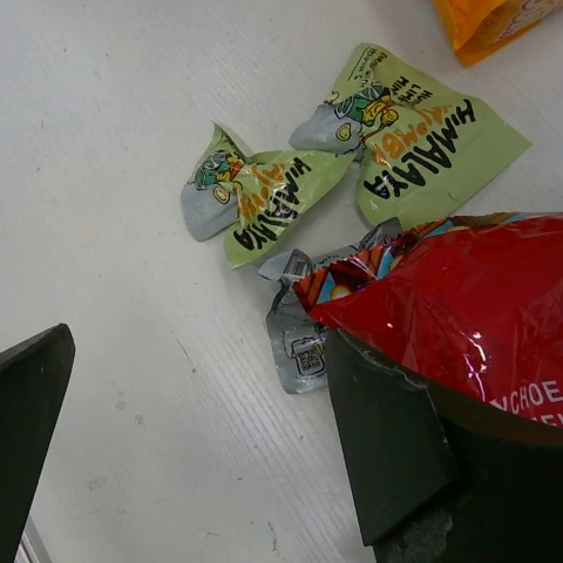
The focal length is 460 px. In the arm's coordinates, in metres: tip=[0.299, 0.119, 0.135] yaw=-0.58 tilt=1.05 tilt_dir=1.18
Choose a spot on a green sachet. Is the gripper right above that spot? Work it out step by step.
Green sachet: pixel (432, 143)
Going straight down, the gripper lands at: (271, 345)
Error right in the image ≈ 0.087 m
Error up in the image ≈ 0.100 m
Image right, in the arm's axes = (cos(yaw), sin(yaw)) = (cos(-0.58), sin(-0.58)) = (0.836, -0.548)
Image up, in the arm's axes = (-sin(yaw), cos(yaw)) = (0.548, 0.836)
Move = error right × image right + error up × image up = 0.087 × (0.836, -0.548) + 0.100 × (0.548, 0.836) = (0.128, 0.036) m
Target = tip + move = (0.299, 0.119) + (0.128, 0.036) = (0.427, 0.155) m
Length of the move = √(0.128² + 0.036²) = 0.133 m
Lined up (within 0.02 m)? 0.133 ≥ 0.02, so no
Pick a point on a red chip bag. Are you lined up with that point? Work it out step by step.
Red chip bag: pixel (479, 304)
Going straight down, the gripper lands at: (271, 345)
Error right in the image ≈ 0.089 m
Error up in the image ≈ 0.013 m
Image right, in the arm's axes = (cos(yaw), sin(yaw)) = (cos(-0.58), sin(-0.58)) = (0.836, -0.548)
Image up, in the arm's axes = (-sin(yaw), cos(yaw)) = (0.548, 0.836)
Move = error right × image right + error up × image up = 0.089 × (0.836, -0.548) + 0.013 × (0.548, 0.836) = (0.082, -0.038) m
Target = tip + move = (0.299, 0.119) + (0.082, -0.038) = (0.381, 0.081) m
Length of the move = √(0.082² + (-0.038)²) = 0.090 m
Lined up (within 0.02 m)? 0.090 ≥ 0.02, so no
